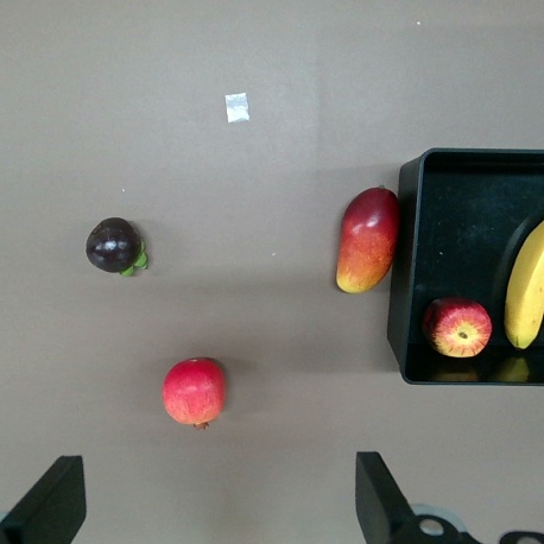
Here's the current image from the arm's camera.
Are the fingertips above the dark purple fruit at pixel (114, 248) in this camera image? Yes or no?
no
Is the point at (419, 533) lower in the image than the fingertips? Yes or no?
yes
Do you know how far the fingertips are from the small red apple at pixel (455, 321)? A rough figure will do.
about 42 cm
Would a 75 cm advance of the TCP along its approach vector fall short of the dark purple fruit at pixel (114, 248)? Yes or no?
no
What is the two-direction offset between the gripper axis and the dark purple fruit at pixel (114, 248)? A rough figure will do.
left by 14 cm and up by 8 cm
